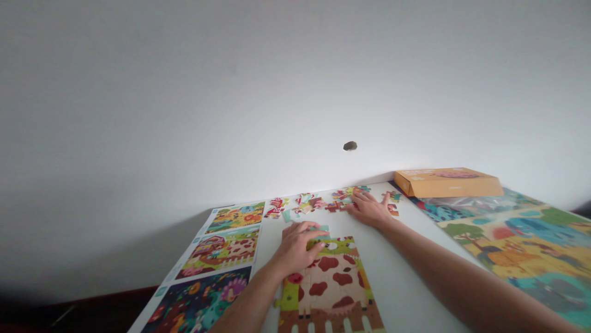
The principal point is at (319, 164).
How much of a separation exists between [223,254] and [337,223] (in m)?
0.284

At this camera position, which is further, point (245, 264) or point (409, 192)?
point (409, 192)

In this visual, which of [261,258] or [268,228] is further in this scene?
[268,228]

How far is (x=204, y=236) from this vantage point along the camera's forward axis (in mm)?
390

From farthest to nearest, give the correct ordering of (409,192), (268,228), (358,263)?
(409,192) > (268,228) > (358,263)

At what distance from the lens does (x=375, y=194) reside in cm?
48.1

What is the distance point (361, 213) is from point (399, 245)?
0.365ft

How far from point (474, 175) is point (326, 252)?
486 millimetres

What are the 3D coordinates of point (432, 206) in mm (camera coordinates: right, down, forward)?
(314, 157, 401)

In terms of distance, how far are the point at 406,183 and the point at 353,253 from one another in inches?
11.50

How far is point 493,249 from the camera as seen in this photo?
0.927 feet

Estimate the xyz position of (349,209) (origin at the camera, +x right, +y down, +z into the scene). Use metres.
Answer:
(0.083, 0.169, 0.405)

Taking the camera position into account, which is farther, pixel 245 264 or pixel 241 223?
pixel 241 223

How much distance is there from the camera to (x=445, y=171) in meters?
0.460

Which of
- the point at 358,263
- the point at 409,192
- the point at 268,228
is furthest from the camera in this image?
the point at 409,192

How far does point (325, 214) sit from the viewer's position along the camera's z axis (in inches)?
16.56

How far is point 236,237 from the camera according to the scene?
1.224ft

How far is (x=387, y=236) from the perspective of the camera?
1.011ft

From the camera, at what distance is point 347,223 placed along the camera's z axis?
1.244ft

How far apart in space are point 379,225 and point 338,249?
113 millimetres

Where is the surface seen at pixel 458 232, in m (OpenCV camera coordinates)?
(0.311, 0.203, 0.321)

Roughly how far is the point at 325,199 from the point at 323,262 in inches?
8.79

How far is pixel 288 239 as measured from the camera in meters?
0.304
